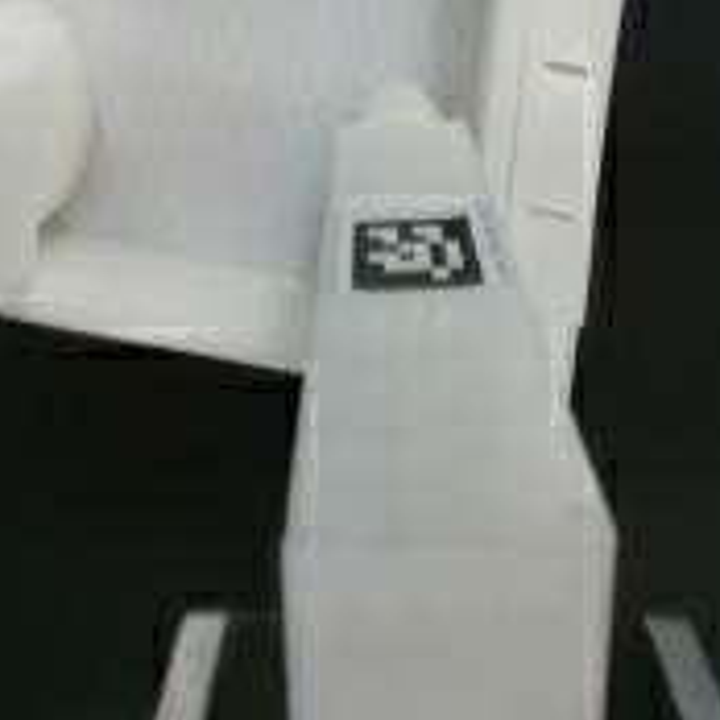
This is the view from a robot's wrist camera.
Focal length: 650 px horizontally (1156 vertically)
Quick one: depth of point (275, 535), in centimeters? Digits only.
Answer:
21.1
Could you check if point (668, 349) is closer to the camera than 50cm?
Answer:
Yes
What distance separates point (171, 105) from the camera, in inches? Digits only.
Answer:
7.3
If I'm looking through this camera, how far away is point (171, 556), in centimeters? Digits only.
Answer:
21.5
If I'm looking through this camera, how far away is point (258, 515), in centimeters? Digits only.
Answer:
21.0
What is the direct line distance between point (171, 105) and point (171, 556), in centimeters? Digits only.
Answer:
8.2
